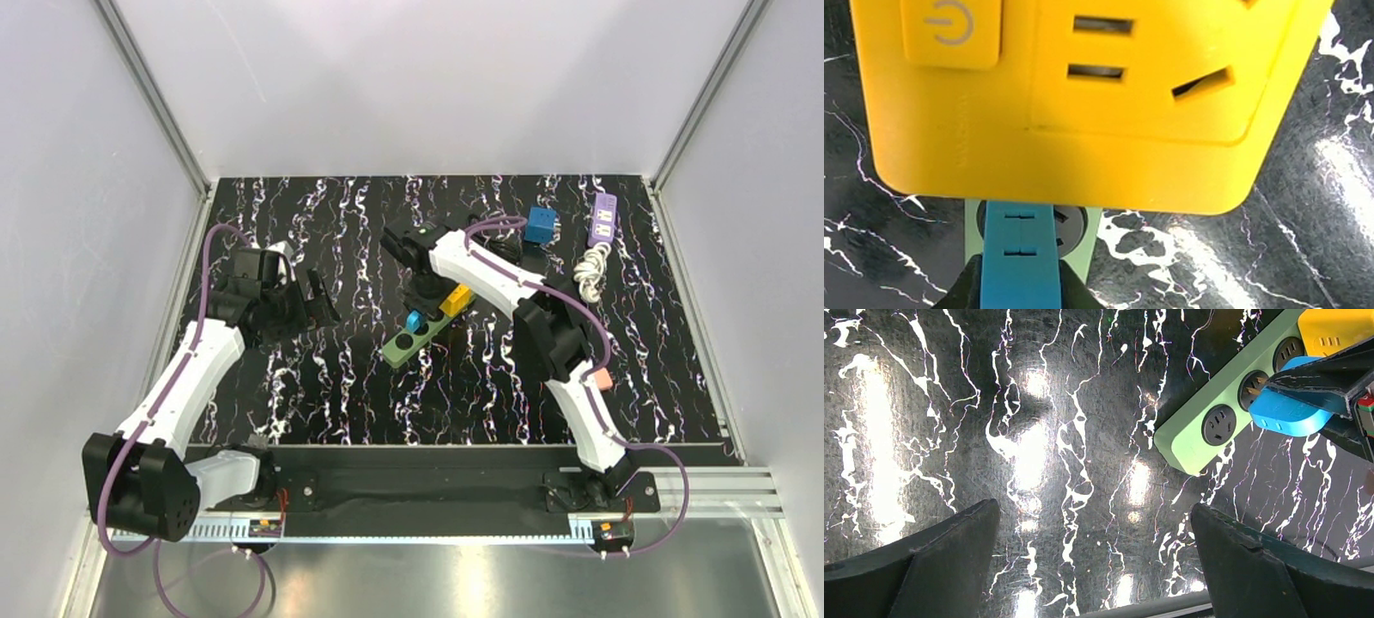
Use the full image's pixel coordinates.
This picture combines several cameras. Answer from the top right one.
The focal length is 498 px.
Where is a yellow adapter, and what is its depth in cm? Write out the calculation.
Position in the image: (1086, 37)
Edge pixels: (859, 56), (1309, 56)
Size in the image = 1309 - 859 = 450 px
Actual size: about 5.8 cm
Distance = focal length * actual size / size in the image = 498 * 5.8 / 450 = 6.4 cm
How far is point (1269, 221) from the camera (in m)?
0.200
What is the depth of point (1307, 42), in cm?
6.2
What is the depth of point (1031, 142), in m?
0.072
